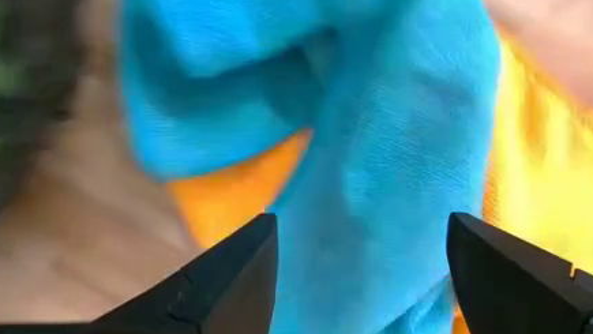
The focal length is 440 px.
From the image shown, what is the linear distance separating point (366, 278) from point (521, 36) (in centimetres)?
13.9

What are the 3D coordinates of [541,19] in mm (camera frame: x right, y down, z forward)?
(118, -71, 204)

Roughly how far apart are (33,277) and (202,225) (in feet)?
0.358

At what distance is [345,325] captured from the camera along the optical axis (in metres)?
0.174

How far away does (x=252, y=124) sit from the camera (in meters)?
0.206

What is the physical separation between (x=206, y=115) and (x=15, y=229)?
0.131 meters

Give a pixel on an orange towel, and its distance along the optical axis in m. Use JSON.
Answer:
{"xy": [592, 169], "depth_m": 0.190}

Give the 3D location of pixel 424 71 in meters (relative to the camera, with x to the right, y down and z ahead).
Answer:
(0.046, -0.034, 0.156)

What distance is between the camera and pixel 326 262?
17.8cm

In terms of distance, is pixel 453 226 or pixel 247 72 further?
pixel 247 72

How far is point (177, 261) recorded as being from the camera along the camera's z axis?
0.783ft

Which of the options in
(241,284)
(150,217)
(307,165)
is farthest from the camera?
(150,217)

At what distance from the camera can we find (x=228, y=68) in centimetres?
18.7

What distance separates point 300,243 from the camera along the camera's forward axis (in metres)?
0.183

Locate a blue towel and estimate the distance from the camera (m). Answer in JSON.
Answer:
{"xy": [360, 115], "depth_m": 0.165}

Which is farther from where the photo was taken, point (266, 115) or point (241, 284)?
point (266, 115)

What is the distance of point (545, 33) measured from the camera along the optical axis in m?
0.204

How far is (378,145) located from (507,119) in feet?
0.233

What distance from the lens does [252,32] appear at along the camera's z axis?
0.600ft
